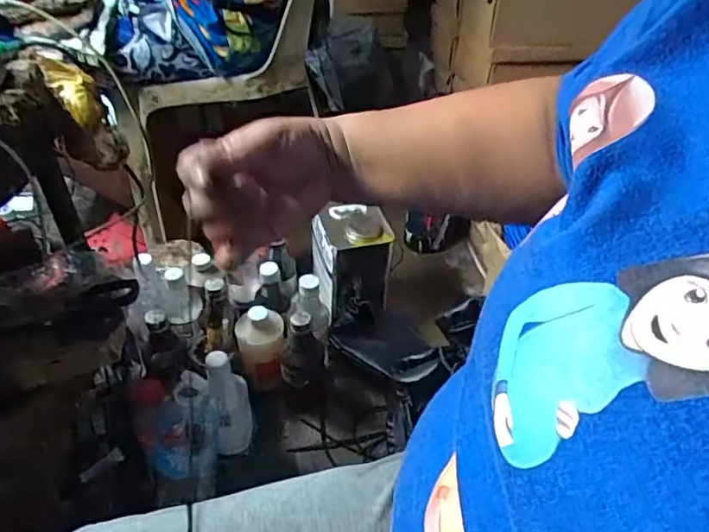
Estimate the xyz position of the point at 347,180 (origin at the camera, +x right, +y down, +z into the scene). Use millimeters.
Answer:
(-5, -62, 399)

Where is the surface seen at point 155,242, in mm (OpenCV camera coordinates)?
(-386, -46, 1063)

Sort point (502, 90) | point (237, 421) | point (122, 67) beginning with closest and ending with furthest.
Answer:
point (502, 90)
point (237, 421)
point (122, 67)

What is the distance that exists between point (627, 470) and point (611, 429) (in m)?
0.010

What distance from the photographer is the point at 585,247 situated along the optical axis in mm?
173

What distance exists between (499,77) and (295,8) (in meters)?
0.394

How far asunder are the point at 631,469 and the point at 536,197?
30.0cm

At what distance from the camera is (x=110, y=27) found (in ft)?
2.647

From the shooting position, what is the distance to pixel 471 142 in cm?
38.2

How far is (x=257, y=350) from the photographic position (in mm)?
830

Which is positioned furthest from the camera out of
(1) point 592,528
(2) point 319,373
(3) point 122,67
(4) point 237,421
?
(2) point 319,373

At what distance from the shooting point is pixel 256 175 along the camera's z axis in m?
0.362

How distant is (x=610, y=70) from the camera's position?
0.209 metres

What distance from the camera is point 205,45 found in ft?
2.798

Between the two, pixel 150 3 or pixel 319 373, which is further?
pixel 319 373

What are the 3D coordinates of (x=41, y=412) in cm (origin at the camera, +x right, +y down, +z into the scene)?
(-32.2, 15.1, 56.5)

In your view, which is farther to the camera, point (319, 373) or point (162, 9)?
point (319, 373)

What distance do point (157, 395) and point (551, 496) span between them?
65.7cm

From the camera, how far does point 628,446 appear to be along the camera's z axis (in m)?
0.134

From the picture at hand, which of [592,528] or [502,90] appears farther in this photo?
[502,90]

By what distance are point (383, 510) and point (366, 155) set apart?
0.770 ft

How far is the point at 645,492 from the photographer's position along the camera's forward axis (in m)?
0.126

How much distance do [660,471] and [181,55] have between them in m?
0.885
